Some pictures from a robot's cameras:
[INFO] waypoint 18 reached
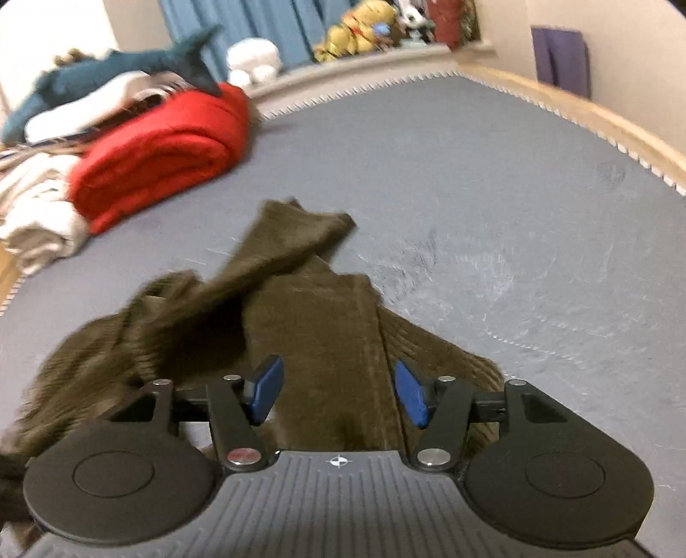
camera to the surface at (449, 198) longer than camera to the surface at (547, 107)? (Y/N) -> N
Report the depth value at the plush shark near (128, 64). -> around 67.7 centimeters
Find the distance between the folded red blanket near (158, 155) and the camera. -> around 69.8 centimeters
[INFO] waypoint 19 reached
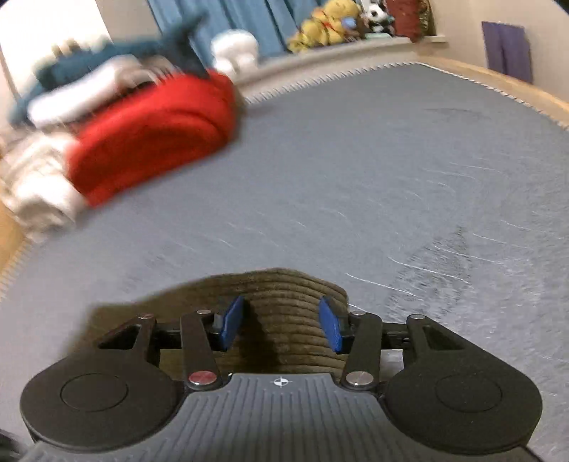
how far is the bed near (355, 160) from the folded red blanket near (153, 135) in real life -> around 57.8 centimeters
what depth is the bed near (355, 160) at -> around 46.1 centimeters
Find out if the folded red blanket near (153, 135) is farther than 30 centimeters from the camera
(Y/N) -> Y
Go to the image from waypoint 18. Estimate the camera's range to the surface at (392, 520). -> around 4.2 centimeters
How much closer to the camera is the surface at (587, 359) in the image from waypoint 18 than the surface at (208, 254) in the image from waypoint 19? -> 19.6 centimeters
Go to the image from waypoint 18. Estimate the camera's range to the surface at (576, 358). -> around 21.0 centimeters
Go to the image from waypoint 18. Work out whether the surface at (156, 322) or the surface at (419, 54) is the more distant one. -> the surface at (419, 54)
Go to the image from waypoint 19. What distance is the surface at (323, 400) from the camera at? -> around 5.1 centimeters
